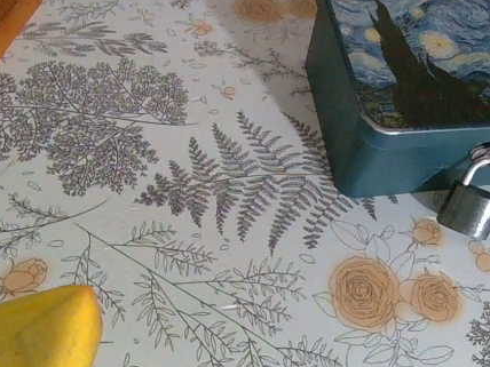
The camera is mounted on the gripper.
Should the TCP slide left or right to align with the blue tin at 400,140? right
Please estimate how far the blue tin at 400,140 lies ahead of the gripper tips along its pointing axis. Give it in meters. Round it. ~0.13 m
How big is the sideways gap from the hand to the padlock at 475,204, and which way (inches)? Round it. right 4 in
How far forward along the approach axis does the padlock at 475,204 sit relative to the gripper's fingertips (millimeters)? ~151 mm
